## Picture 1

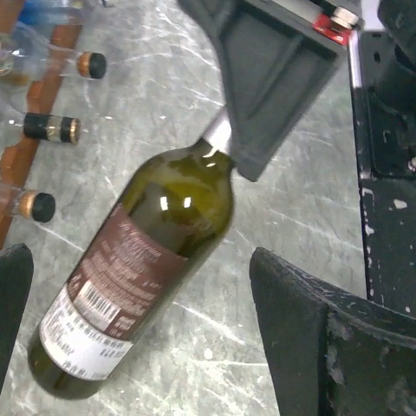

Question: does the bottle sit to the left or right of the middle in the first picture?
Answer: Left

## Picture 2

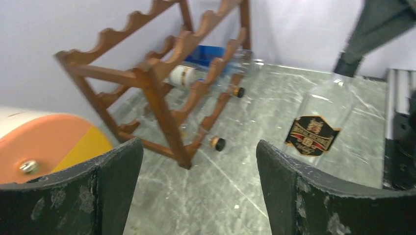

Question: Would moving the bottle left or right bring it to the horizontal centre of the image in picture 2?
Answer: Left

